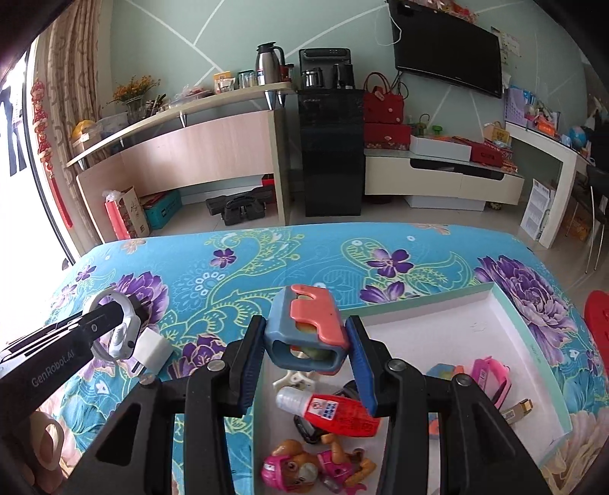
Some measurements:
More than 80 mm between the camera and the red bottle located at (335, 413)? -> yes
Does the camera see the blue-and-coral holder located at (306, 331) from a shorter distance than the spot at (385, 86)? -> yes
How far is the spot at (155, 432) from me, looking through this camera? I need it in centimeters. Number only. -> 4.4
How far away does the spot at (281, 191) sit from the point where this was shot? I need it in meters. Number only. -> 0.938
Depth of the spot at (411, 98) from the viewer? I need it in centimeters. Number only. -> 113.1
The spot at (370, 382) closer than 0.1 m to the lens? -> yes
